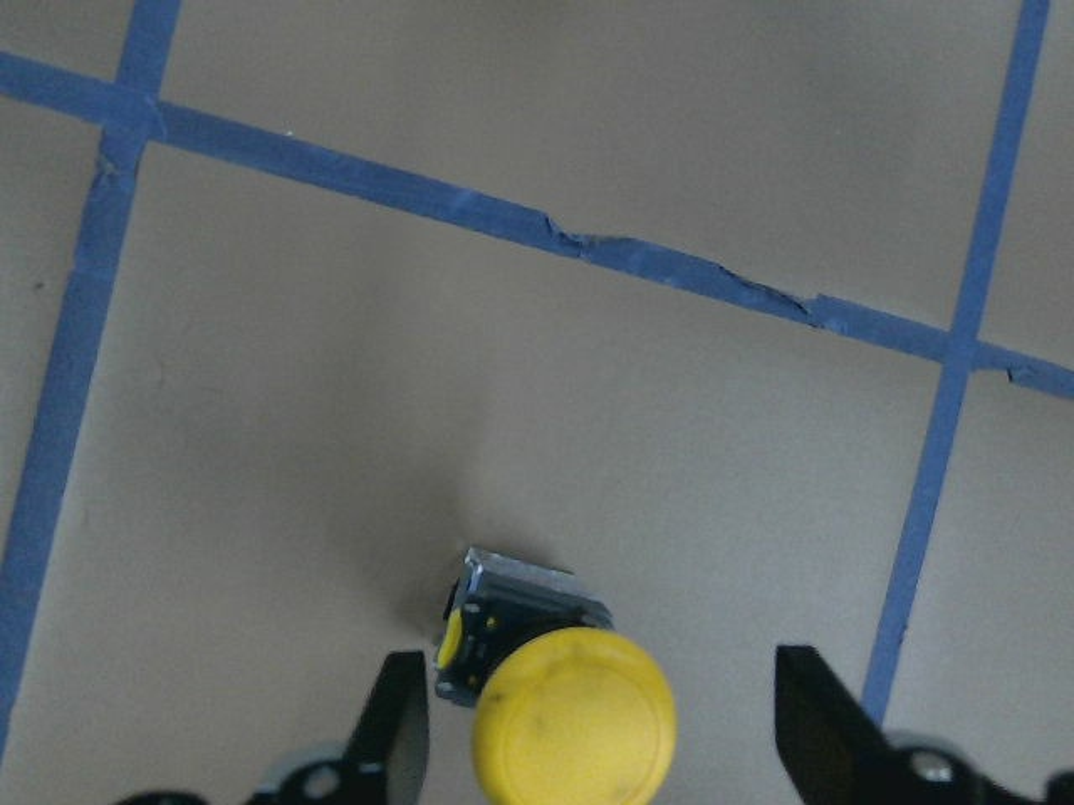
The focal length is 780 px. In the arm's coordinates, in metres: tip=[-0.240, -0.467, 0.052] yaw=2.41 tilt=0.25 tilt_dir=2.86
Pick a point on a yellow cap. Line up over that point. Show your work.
Yellow cap: at (576, 711)
Going straight down, the gripper lands at: (597, 683)
Gap right in the image ≈ -0.010 m
Gap up in the image ≈ 0.003 m
Image right, in the arm's axes = (cos(yaw), sin(yaw)) = (cos(2.41), sin(2.41)) = (-0.744, 0.668)
Image up, in the arm's axes = (-sin(yaw), cos(yaw)) = (-0.668, -0.744)
Move = gap right · image right + gap up · image up = -0.010 · (-0.744, 0.668) + 0.003 · (-0.668, -0.744) = (0.005, -0.009) m
Goal = tip + move = (-0.240, -0.467) + (0.005, -0.009) = (-0.235, -0.476) m
Distance to move = √(0.005² + (-0.009)²) = 0.010 m
Lined up before the move (within 0.02 m)? 0.010 < 0.02, so yes
